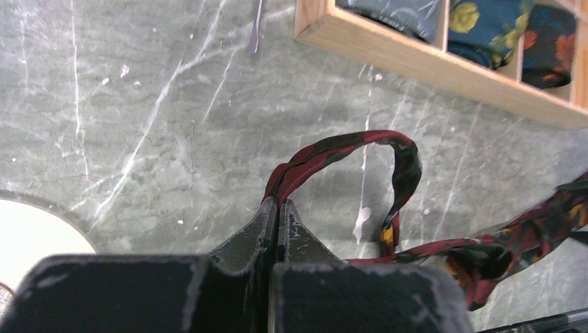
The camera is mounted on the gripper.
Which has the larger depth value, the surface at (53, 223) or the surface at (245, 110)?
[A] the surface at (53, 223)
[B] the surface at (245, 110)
B
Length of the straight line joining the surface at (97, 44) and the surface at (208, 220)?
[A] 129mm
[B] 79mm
A
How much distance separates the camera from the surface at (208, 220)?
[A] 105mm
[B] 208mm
B
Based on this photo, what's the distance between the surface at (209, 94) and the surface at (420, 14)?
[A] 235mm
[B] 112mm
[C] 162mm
C
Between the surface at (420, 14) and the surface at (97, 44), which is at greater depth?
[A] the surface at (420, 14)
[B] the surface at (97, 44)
A
